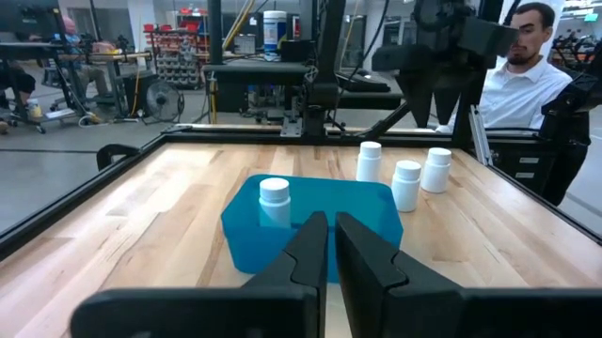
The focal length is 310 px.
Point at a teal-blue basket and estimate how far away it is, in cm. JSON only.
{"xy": [333, 196], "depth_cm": 42.1}
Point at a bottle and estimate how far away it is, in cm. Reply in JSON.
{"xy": [275, 197], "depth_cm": 37.2}
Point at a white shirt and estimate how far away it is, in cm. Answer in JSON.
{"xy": [517, 93], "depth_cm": 112.2}
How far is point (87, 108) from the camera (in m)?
3.529
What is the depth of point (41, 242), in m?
0.394
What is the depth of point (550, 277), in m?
0.359
